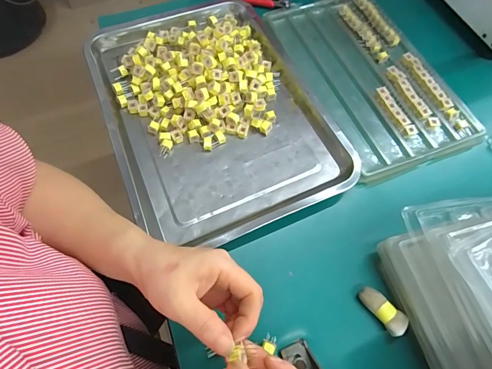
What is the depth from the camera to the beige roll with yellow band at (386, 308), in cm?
33.7
